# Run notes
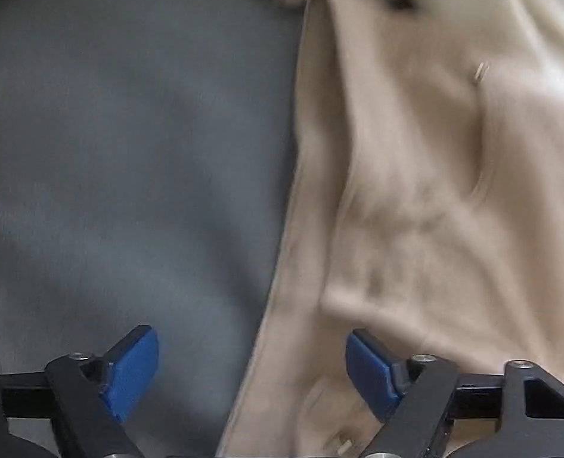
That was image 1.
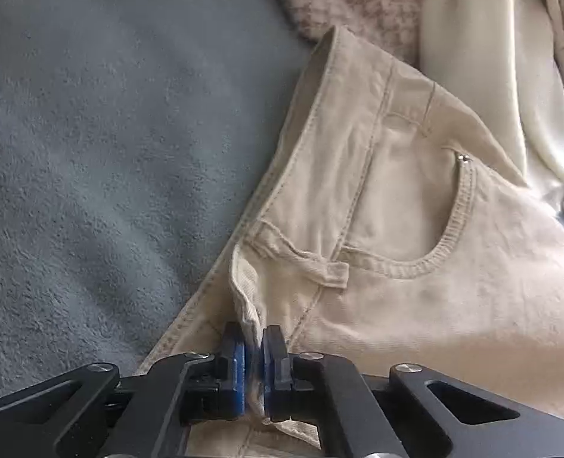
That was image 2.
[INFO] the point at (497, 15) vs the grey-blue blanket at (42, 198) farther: The point at (497, 15)
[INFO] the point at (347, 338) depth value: 0.176 m
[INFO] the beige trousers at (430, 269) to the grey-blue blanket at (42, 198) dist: 0.178 m
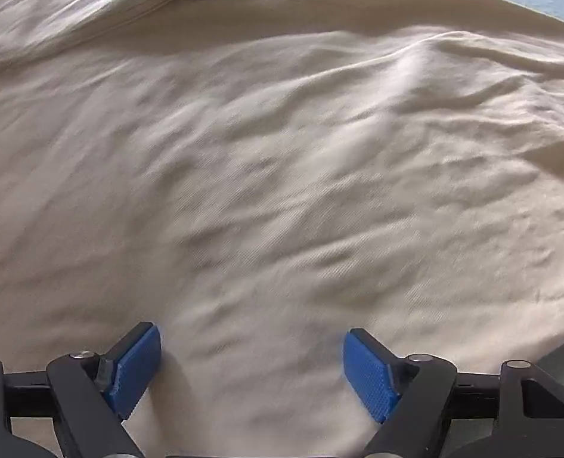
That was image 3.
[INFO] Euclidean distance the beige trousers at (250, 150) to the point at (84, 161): 0.072 m
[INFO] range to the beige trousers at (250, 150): 0.192 m
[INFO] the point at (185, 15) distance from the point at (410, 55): 0.129 m
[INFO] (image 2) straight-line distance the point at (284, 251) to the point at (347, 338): 0.044 m
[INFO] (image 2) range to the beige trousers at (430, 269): 0.214 m
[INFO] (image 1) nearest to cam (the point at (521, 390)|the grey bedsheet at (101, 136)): The point at (521, 390)
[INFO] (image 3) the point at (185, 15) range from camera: 0.224 m
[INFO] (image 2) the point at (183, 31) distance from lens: 0.225 m
